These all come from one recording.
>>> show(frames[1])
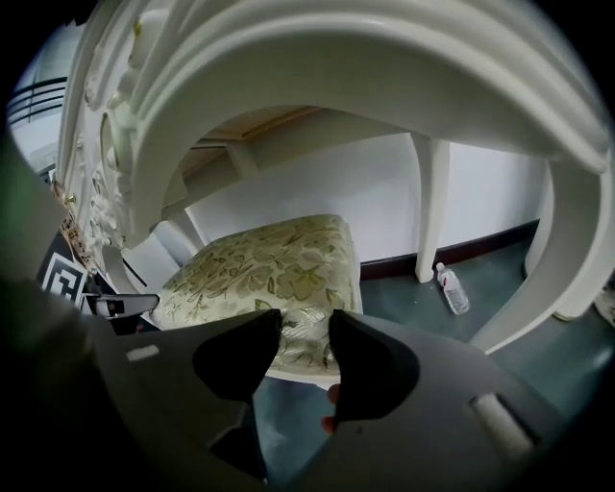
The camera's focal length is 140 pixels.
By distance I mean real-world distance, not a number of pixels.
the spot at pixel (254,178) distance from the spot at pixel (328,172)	244mm
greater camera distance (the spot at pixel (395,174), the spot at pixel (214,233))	The spot at pixel (214,233)
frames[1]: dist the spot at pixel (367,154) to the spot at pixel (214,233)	690mm
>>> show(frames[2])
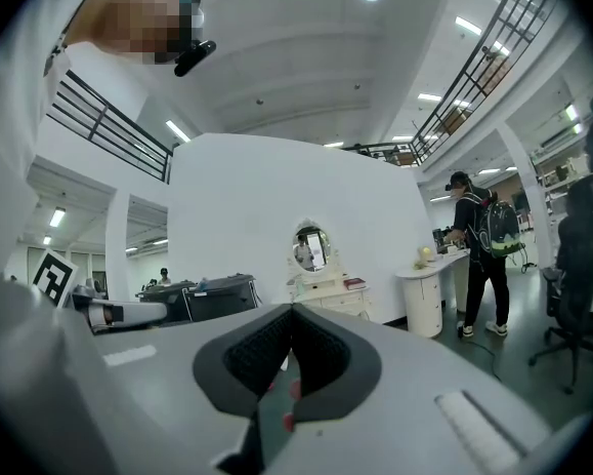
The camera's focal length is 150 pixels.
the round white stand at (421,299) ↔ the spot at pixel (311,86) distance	5731mm
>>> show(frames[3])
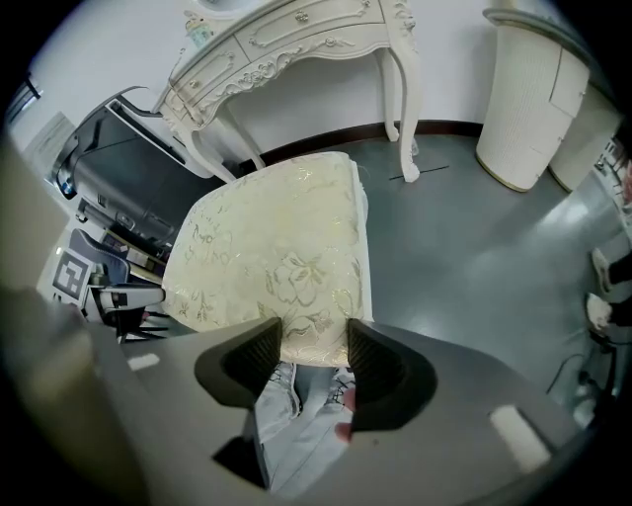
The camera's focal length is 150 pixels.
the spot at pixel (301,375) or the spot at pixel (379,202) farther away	The spot at pixel (379,202)
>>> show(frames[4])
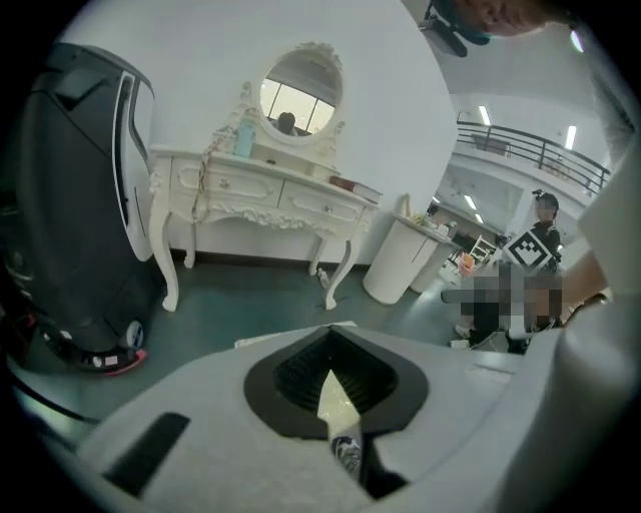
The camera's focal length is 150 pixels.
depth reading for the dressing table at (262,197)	516mm
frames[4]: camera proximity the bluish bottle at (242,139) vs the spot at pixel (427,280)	The bluish bottle at (242,139)
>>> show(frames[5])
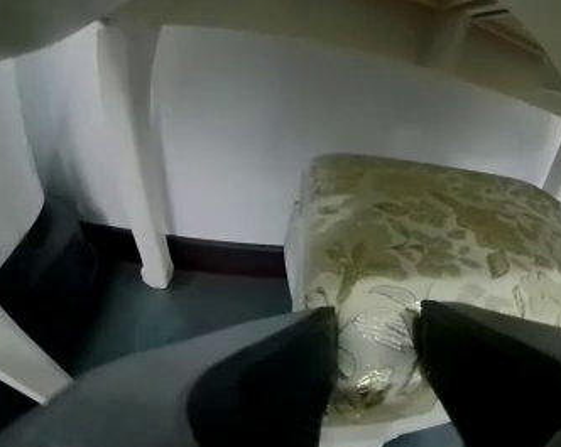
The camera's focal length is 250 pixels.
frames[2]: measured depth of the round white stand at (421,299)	1289mm
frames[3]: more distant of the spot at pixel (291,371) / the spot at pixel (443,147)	The spot at pixel (443,147)
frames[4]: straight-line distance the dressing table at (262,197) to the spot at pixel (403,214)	1286mm
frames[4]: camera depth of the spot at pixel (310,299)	1064mm
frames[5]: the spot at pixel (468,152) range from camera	425mm
